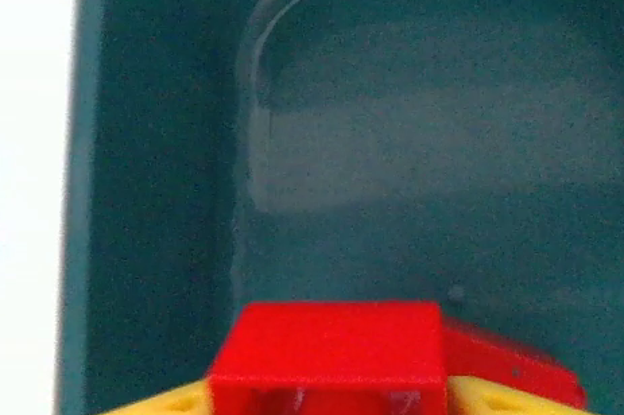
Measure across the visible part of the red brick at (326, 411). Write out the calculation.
Actual span ~ 3.3 cm
Endpoints: (212, 411), (446, 411)
Apparent span = 446 - 212 = 234 px
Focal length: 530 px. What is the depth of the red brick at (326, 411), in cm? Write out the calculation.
Distance from the camera = focal length * actual span / apparent span = 530 * 3.3 / 234 = 7.5 cm
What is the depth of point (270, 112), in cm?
16.9
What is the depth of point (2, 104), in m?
0.184
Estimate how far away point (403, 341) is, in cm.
7.9
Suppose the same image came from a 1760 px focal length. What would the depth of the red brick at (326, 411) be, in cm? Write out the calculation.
Distance from the camera = focal length * actual span / apparent span = 1760 * 3.3 / 234 = 24.8 cm
